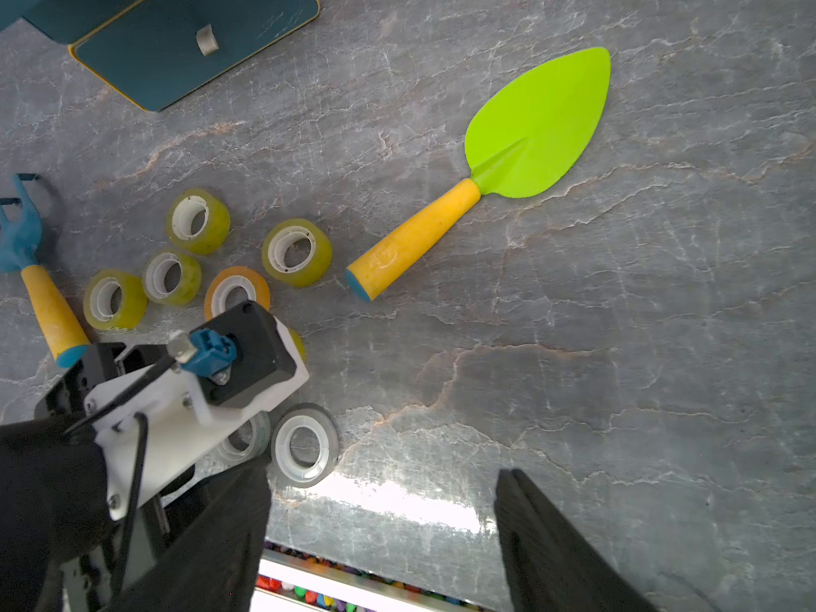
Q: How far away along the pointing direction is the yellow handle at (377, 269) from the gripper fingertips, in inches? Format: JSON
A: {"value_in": 5.2}
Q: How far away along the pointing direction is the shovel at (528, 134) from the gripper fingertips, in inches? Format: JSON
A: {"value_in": 7.5}
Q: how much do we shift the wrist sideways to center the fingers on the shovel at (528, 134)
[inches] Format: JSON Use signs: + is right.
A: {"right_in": 3.9}
